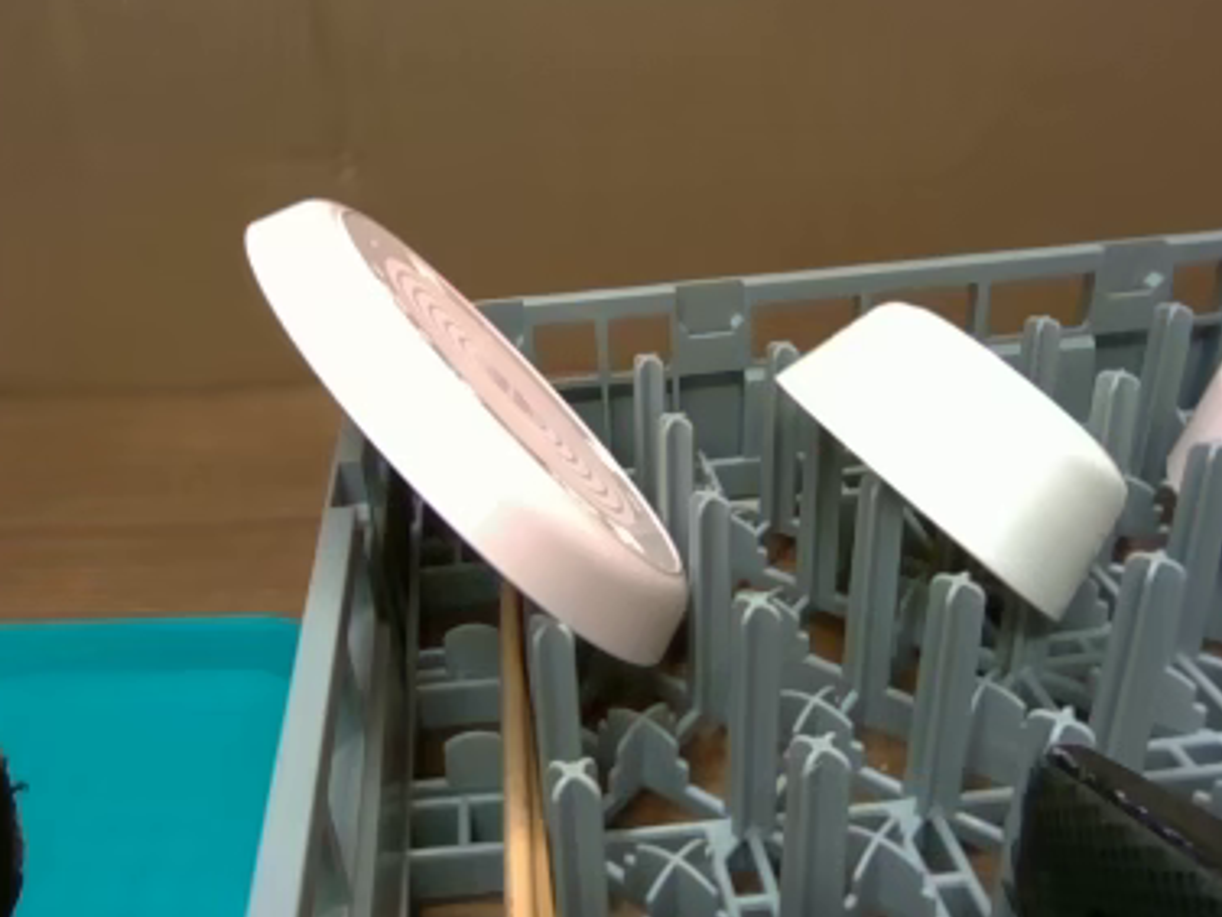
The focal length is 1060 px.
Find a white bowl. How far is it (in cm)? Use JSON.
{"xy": [440, 388], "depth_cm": 25.1}
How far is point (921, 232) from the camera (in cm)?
58.9
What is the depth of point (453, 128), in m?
0.58
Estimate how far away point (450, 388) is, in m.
0.25
